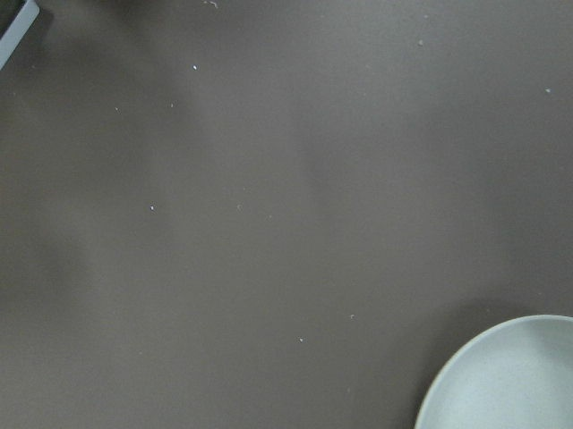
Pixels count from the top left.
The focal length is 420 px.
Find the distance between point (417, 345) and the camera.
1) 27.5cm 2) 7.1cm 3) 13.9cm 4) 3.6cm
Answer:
1)
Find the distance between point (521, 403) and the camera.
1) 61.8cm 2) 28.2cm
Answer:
2)
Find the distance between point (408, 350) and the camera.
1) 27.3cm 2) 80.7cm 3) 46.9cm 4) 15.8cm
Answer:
1)
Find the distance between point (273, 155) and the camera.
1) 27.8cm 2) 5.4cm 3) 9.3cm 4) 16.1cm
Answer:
1)
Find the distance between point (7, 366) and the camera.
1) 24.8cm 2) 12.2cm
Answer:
1)
